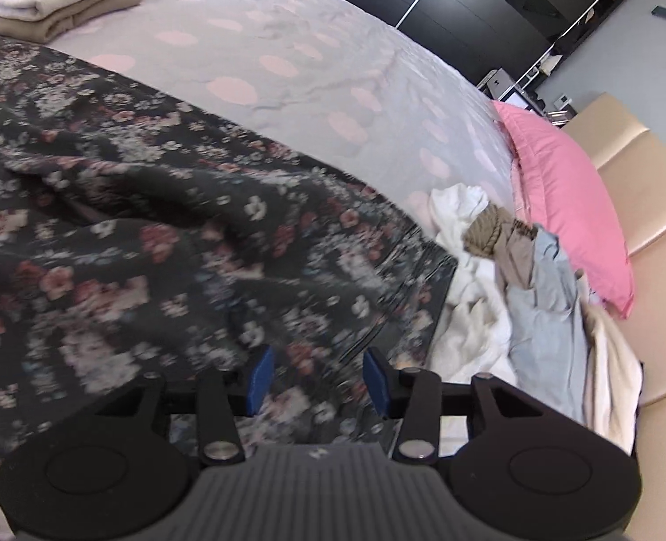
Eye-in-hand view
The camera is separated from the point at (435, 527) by 4 cm.
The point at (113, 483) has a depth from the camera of 4 cm.
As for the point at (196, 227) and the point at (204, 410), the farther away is the point at (196, 227).
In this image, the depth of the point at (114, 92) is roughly 28 cm.
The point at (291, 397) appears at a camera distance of 23 cm.
